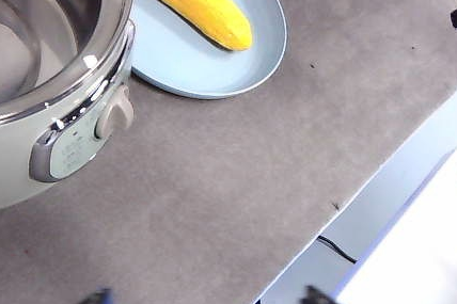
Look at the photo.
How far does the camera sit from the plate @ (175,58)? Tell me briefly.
17.9 in, roughly.

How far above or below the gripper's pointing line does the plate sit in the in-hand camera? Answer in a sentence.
Moving 1.7 in up aligns it.

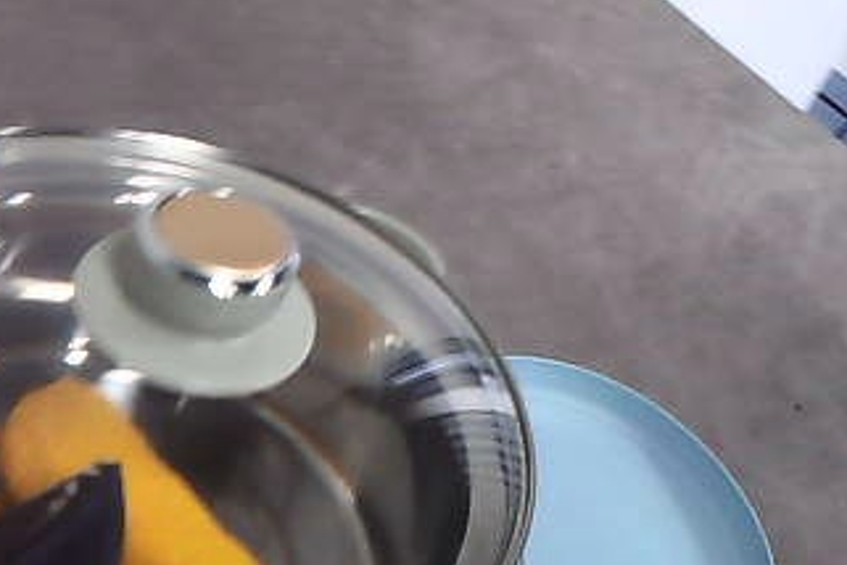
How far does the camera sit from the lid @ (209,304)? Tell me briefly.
13.0 in, roughly.

